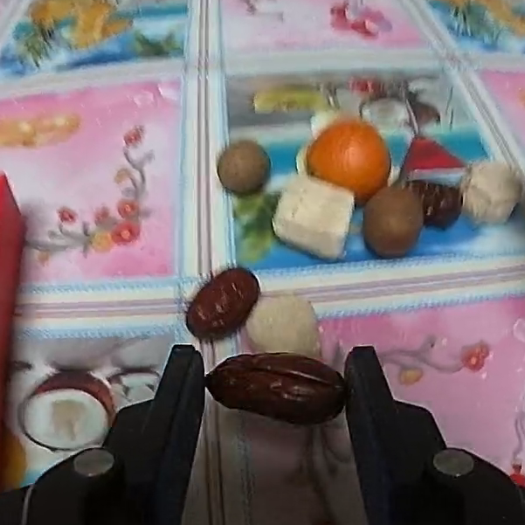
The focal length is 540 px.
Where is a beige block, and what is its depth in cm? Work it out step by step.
Location: (315, 214)
Endpoints: (278, 203), (349, 230)
Size in the image = √((349 − 278)² + (230 − 203)²) = 76 px
Real size ≈ 2.7 cm
Depth = focal length × real size ÷ size in the image = 540 × 2.7 ÷ 76 = 19.2 cm
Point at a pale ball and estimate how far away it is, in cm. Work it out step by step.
Location: (282, 323)
Endpoints: (247, 319), (319, 329)
Size in the image = √((319 − 247)² + (329 − 319)²) = 73 px
Real size ≈ 2.3 cm
Depth = focal length × real size ÷ size in the image = 540 × 2.3 ÷ 73 = 17.0 cm
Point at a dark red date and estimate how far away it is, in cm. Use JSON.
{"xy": [276, 389], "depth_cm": 11.4}
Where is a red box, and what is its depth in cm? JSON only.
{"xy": [1, 295], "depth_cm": 16.9}
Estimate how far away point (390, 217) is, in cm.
19.1
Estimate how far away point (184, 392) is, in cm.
10.1
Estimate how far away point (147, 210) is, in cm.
21.9
